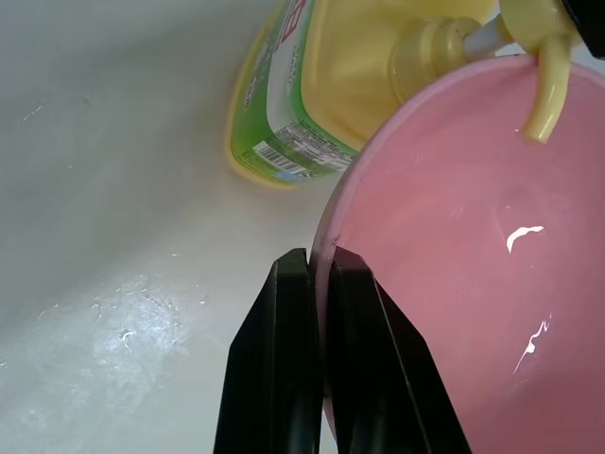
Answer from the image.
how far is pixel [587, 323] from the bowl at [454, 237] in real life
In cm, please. 6.9 centimeters
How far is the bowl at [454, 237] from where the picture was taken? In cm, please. 14.0 centimeters
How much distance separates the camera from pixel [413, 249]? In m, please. 0.135 meters
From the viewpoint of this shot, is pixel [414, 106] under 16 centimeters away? yes
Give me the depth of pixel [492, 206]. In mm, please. 140 millimeters
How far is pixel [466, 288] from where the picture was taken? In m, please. 0.146 meters
